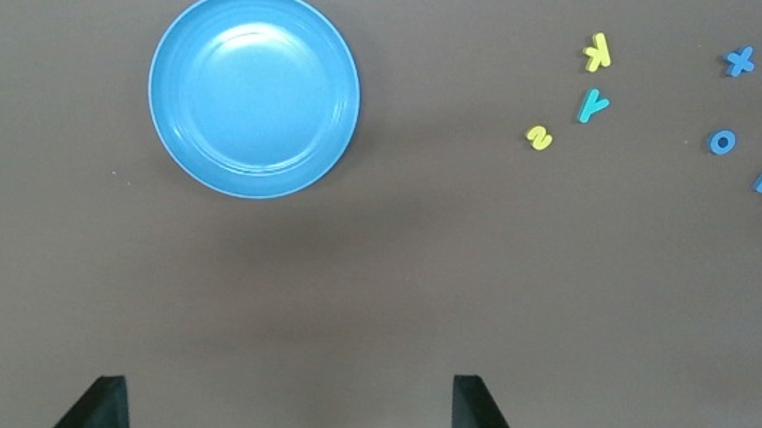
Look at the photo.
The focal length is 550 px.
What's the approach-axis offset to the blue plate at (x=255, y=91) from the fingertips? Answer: 381 mm along the approach axis.
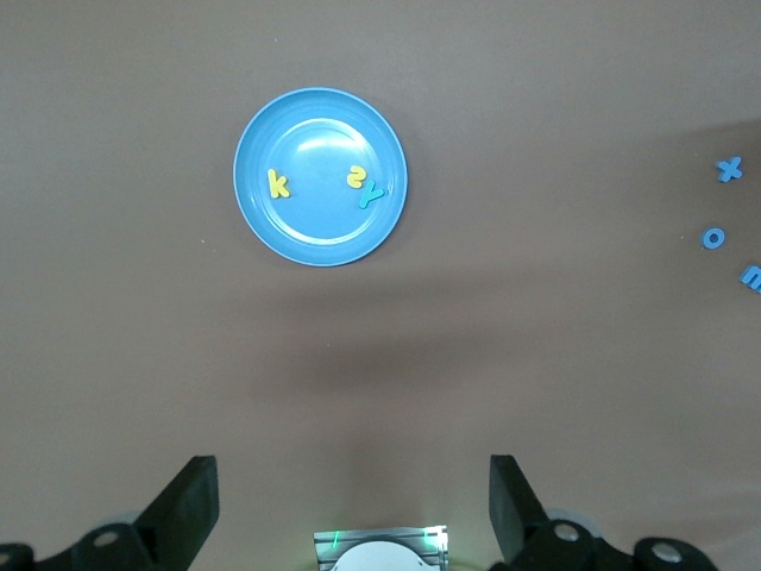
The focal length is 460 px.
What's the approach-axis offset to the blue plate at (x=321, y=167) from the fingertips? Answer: 389 mm along the approach axis.
